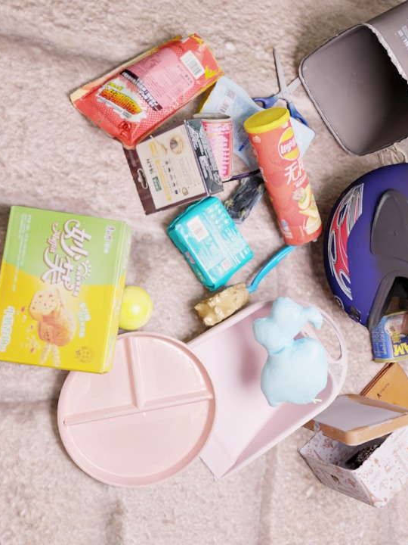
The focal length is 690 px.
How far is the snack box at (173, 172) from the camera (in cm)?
103.3
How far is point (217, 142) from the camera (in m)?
1.027
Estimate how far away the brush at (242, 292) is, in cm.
110.6
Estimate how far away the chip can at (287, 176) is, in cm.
108.8
